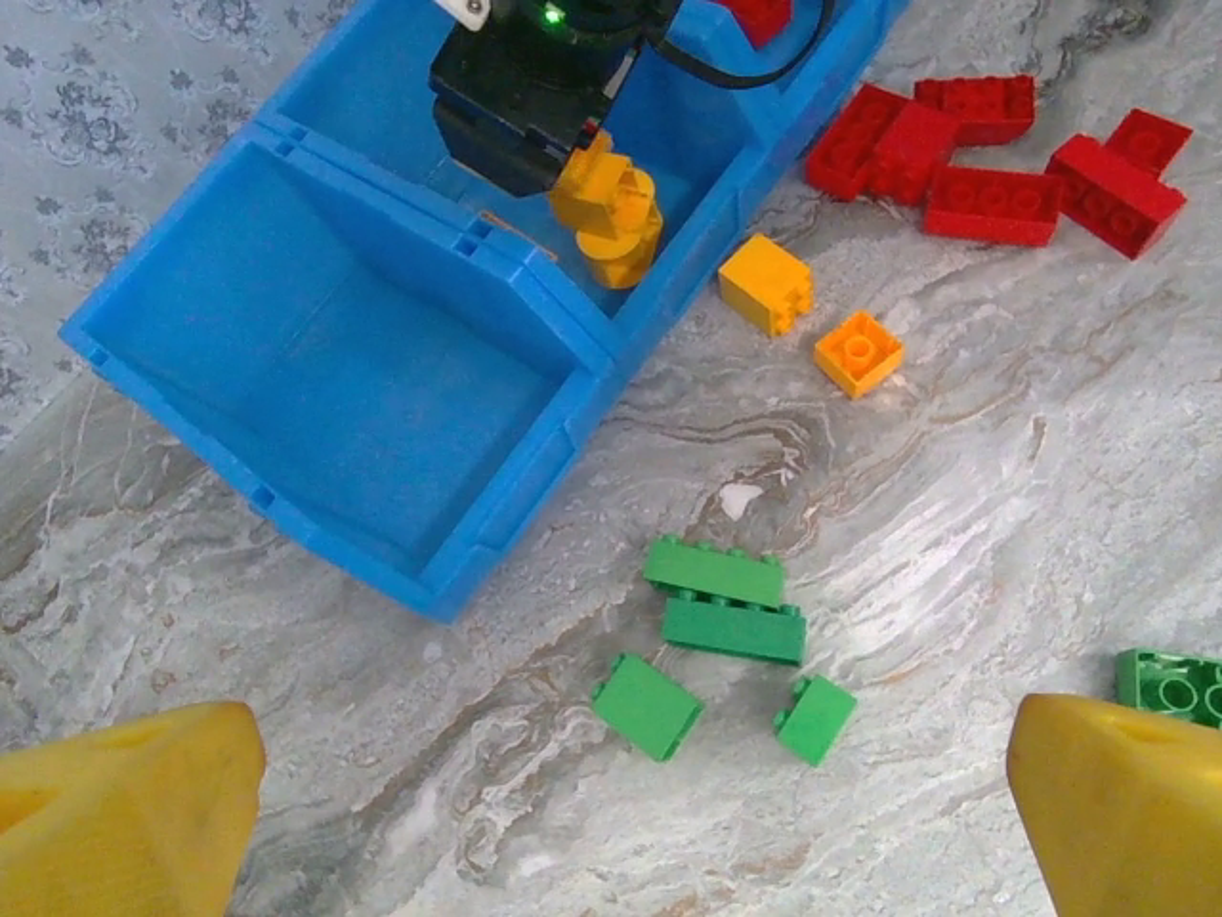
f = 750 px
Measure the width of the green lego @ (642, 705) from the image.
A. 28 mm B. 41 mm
B
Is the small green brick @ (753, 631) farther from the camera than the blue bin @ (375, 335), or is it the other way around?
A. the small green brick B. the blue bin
B
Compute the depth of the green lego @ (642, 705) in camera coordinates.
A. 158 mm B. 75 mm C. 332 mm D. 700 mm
C
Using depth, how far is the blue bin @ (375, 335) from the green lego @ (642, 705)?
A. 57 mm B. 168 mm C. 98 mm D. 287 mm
D
